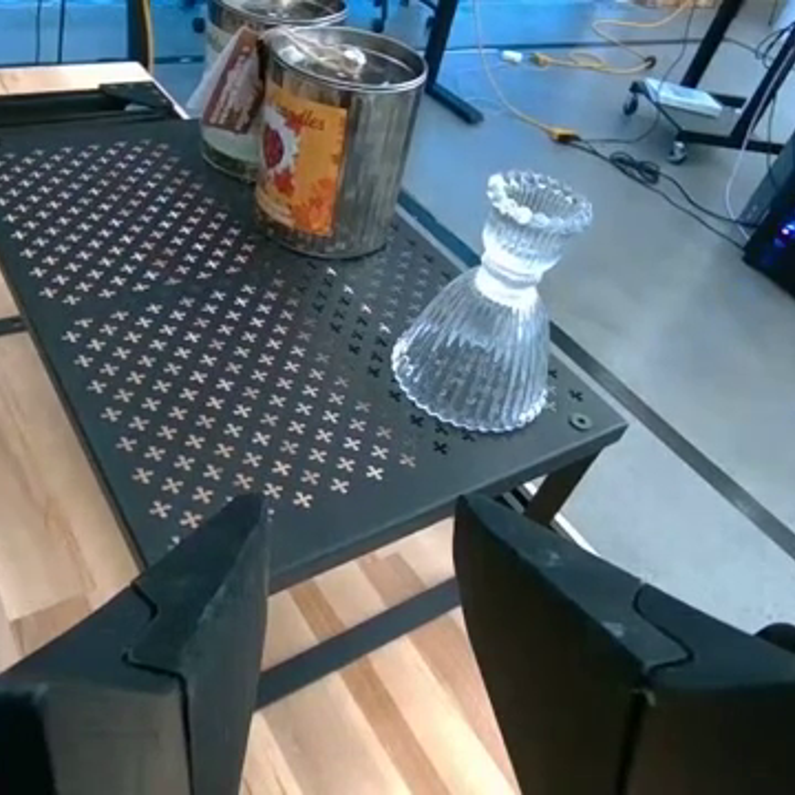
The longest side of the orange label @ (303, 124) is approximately 6.0 centimeters.
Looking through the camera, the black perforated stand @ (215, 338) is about 30.9 centimeters away.
